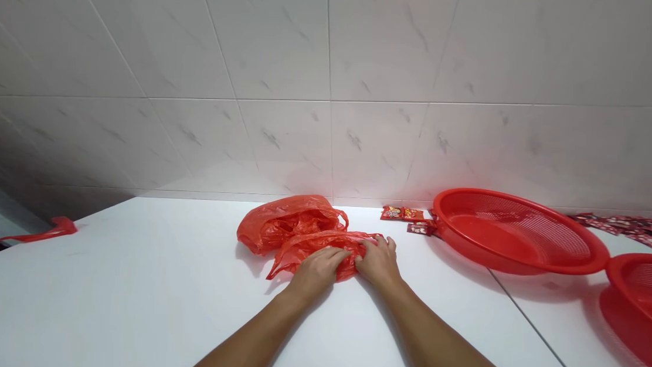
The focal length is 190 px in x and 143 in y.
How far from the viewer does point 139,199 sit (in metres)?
1.604

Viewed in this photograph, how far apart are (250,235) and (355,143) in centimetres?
41.9

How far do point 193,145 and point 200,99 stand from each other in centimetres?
20.1

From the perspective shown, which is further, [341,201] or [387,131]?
[341,201]

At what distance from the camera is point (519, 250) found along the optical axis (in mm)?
437

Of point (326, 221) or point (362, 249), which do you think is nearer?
point (362, 249)

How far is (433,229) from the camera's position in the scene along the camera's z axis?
1.788 feet

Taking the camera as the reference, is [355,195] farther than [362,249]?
Yes

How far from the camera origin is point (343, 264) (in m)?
0.437

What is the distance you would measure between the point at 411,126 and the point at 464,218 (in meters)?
0.444

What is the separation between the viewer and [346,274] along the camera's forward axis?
1.311 feet

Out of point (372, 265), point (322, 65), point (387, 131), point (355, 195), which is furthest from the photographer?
point (355, 195)

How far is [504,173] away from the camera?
1.800 feet

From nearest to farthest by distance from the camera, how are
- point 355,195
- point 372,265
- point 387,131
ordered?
point 372,265, point 387,131, point 355,195

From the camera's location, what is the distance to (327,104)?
49.3cm

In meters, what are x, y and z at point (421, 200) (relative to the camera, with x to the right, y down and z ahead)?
(0.355, 0.082, 0.649)

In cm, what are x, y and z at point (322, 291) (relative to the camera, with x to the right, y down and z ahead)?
(-0.6, 26.2, 33.4)

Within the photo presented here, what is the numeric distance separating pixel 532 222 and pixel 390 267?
0.600 meters

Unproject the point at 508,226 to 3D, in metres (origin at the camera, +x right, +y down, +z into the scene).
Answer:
(0.593, 0.187, 0.534)

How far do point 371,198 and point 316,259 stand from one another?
380mm

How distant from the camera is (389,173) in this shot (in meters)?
0.596

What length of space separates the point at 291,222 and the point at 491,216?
675 mm

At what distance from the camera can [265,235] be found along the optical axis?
43.3cm
